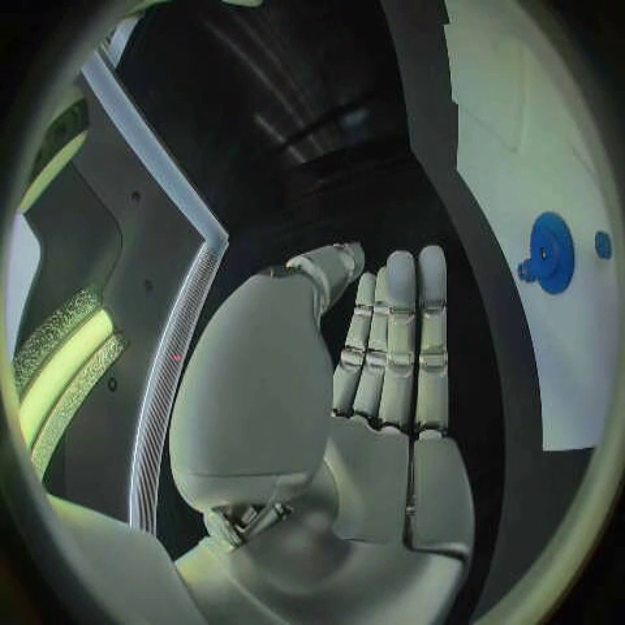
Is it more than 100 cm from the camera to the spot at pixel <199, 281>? yes
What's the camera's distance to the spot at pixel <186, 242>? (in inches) 54.3 in
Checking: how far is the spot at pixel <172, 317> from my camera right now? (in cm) 125.2 cm
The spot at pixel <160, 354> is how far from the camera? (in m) 1.147 m
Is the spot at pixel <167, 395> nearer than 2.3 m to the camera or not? yes
